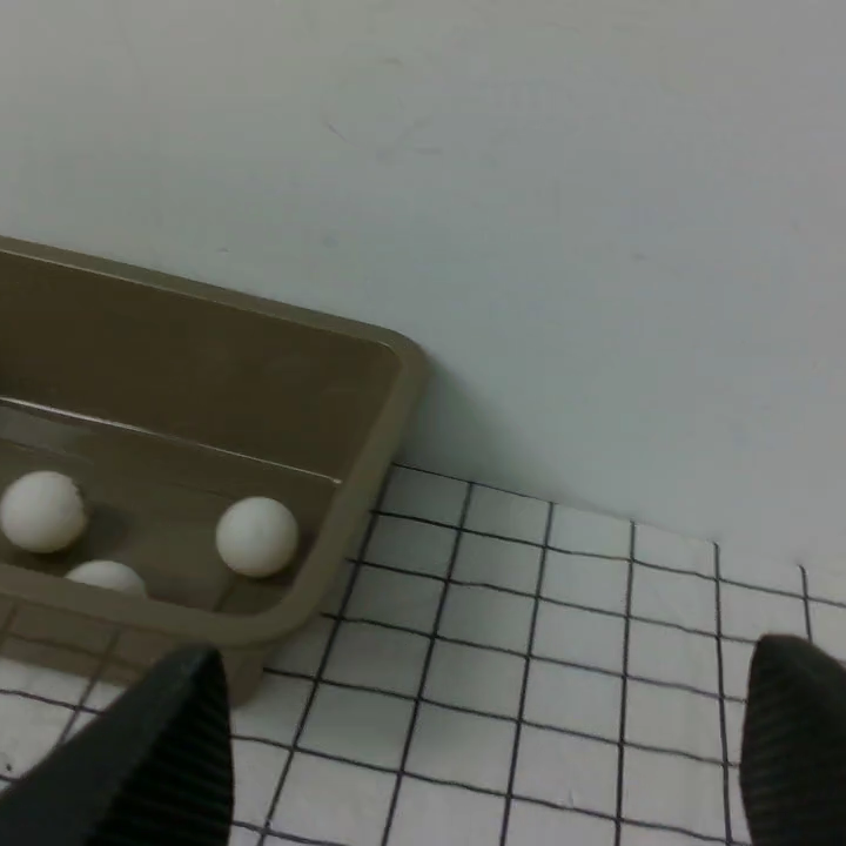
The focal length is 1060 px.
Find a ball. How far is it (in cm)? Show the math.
Position in the image: (257, 524)
Endpoints: (215, 537), (296, 537)
Size in the image = 296 - 215 = 81 px
Physical size ~ 3.9 cm
Distance from the camera = focal length * physical size / size in the image = 1060 * 3.9 / 81 = 51.0 cm
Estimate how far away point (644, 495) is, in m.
0.60
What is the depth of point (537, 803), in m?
0.46
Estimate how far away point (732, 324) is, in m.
0.52
